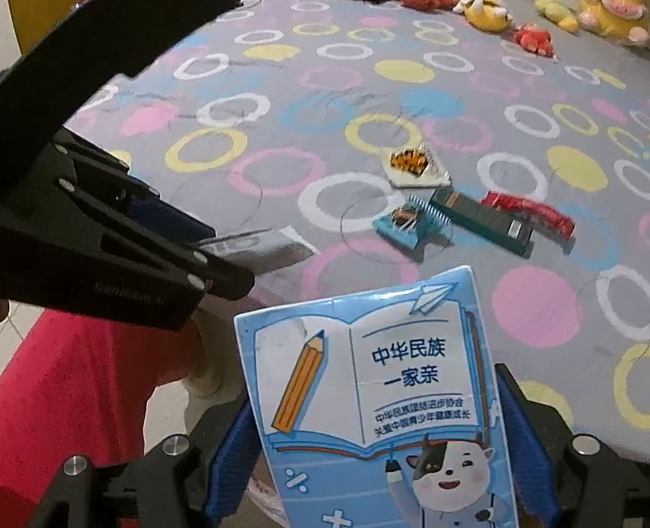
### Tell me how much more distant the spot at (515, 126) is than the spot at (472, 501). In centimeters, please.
45.4

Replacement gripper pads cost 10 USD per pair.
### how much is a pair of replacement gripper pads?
A pair costs 10 USD.

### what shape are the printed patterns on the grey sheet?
Circles and rings

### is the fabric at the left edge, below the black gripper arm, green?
No, it's red.

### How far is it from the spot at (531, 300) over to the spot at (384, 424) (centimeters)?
31.4

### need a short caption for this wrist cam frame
A black gripper holds a blue item with a cartoon cow print near a bed with snacks and plush toys on it.

